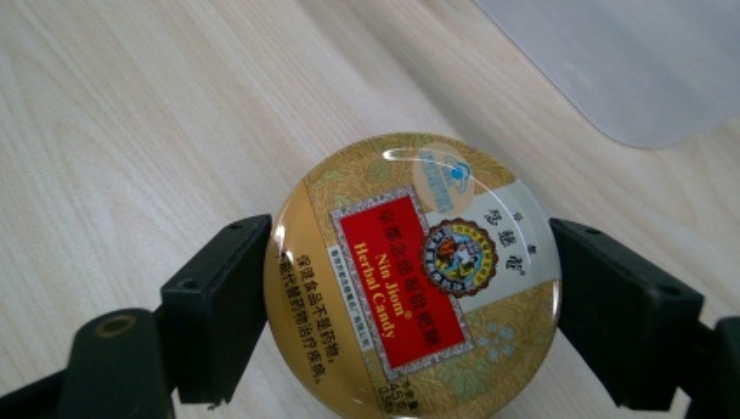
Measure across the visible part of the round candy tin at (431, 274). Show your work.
Actual size ≈ 5.9 cm
Endpoints: (266, 274), (559, 274)
Apparent size = 559 − 266 = 293 px
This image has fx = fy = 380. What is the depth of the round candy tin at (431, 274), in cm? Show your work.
Depth = focal length × actual size ÷ apparent size = 380 × 5.9 ÷ 293 = 7.7 cm
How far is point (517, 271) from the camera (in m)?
0.075
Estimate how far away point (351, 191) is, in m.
0.078
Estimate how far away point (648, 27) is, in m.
0.165
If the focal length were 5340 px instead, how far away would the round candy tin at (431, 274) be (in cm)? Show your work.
Depth = focal length × actual size ÷ apparent size = 5340 × 5.9 ÷ 293 = 107.5 cm
